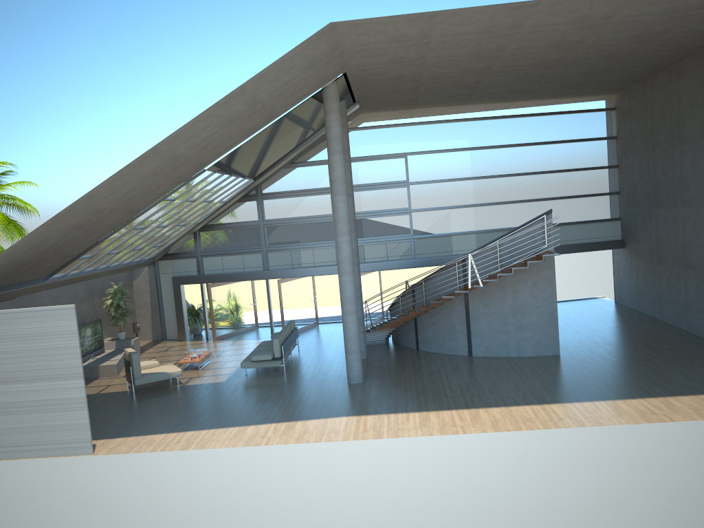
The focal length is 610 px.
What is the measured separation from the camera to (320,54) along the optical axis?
11.3 meters

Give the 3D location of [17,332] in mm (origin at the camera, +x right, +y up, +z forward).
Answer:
(-6017, -1231, 10968)

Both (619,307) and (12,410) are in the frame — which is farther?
(619,307)

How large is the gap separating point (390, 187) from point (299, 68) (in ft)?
29.7

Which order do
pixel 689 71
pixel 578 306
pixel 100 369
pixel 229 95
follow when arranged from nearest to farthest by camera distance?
pixel 229 95, pixel 689 71, pixel 100 369, pixel 578 306

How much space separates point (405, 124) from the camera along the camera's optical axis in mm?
19878

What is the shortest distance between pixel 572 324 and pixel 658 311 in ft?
8.38

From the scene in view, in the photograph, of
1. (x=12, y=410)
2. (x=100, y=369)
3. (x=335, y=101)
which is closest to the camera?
(x=12, y=410)

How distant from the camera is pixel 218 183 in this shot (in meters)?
16.2

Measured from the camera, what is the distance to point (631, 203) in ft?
64.8

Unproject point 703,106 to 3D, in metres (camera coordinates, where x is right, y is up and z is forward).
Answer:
(8.55, 3.83, 14.82)

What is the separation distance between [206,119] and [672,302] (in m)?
13.9

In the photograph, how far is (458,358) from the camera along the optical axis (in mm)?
15716

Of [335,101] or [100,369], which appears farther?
[100,369]

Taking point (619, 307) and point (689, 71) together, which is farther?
point (619, 307)

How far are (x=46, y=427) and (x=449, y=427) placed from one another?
7317 millimetres

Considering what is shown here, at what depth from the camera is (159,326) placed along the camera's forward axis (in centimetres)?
2184

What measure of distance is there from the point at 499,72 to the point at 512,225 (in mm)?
6551

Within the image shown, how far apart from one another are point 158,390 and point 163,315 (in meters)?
7.12

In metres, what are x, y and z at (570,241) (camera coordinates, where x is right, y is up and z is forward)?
(7.42, 0.76, 20.72)

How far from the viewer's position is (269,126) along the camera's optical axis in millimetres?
13850

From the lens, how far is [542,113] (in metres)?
20.2

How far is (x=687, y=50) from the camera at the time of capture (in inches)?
572
